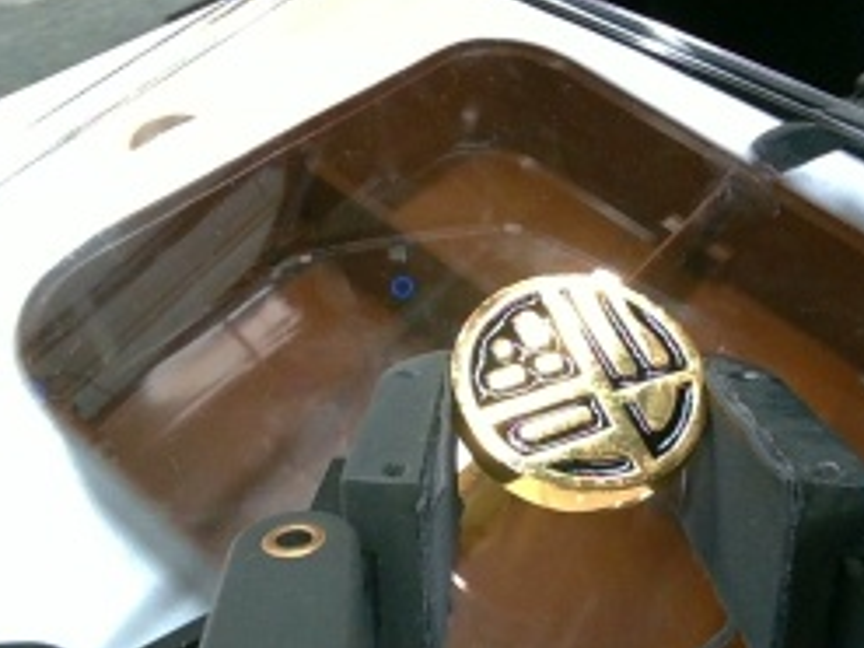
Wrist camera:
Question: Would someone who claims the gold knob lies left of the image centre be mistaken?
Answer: yes

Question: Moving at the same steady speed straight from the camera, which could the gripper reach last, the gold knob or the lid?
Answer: the lid

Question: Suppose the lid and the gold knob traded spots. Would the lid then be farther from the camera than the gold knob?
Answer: no

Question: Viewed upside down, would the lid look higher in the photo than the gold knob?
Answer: no

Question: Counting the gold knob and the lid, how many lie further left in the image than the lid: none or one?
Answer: none

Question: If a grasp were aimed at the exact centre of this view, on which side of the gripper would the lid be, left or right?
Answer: left

